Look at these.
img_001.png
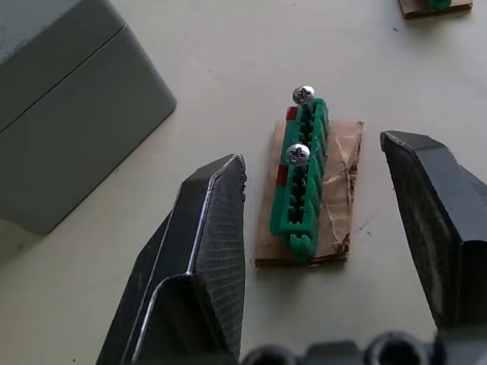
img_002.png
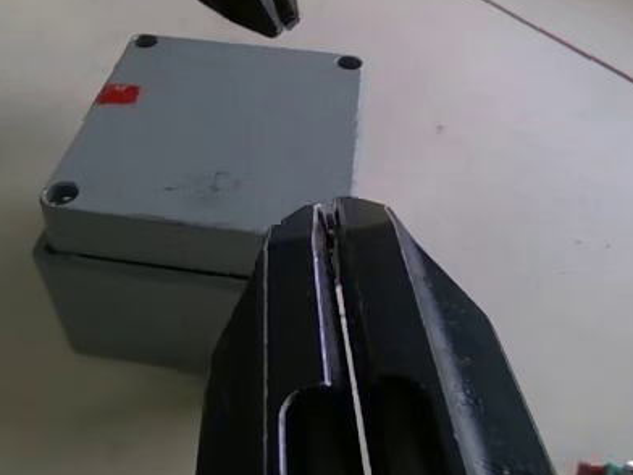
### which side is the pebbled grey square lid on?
left

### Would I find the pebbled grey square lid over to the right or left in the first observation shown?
left

